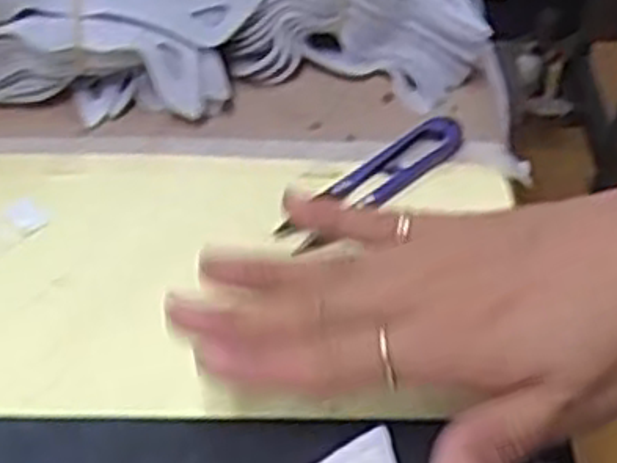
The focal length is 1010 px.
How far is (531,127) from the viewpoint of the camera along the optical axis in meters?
1.443

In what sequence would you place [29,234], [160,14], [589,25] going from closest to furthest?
[29,234] → [160,14] → [589,25]

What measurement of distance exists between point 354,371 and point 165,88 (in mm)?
192

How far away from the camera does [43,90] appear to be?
0.458 metres

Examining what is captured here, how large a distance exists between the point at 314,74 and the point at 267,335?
0.198 m

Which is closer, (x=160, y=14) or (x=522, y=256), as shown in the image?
(x=522, y=256)

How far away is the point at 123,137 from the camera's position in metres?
0.451

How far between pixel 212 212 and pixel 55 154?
3.14 inches

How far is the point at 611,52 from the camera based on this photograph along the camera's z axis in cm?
137.8

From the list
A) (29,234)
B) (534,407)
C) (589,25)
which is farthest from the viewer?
(589,25)

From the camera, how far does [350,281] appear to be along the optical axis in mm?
332

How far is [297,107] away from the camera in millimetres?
475

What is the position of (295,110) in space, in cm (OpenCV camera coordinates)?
(-0.6, -5.7, 47.4)

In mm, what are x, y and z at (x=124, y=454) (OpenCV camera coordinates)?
(-58, 70, 316)

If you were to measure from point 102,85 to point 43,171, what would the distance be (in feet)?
0.187

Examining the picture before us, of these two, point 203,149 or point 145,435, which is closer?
point 145,435

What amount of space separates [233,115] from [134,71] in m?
0.050

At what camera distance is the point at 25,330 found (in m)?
0.376

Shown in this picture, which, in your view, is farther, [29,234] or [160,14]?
[160,14]

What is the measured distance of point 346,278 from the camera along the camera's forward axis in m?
0.335

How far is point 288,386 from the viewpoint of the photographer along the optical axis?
317 millimetres

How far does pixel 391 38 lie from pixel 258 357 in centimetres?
21.4

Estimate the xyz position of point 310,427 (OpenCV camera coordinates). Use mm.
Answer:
(0, 63, 327)
